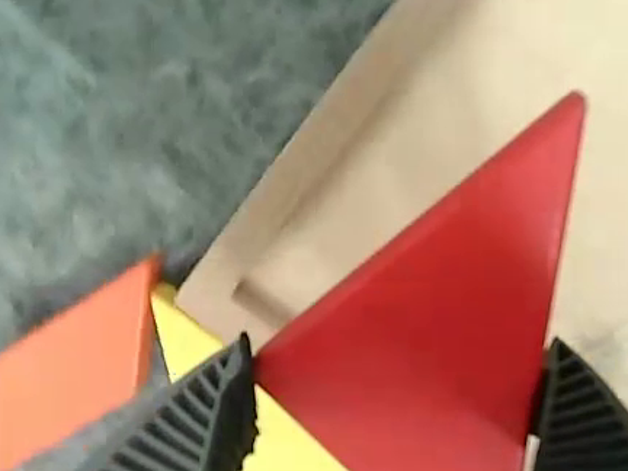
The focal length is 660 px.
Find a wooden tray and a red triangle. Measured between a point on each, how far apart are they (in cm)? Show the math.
Wooden tray: pixel (311, 137), depth ≈ 13.1 cm
Red triangle: pixel (448, 311), depth ≈ 10.2 cm
Gap in the image plane ≈ 3.9 cm
Depth gap = 13.1 − 10.2 = 2.9 cm
Total distance = √(gap in the image plane² + depth gap²) = √(3.9² + 2.9²) = 4.9 cm
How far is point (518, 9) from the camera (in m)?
0.12
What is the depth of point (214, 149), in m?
0.14
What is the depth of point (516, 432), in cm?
10.9
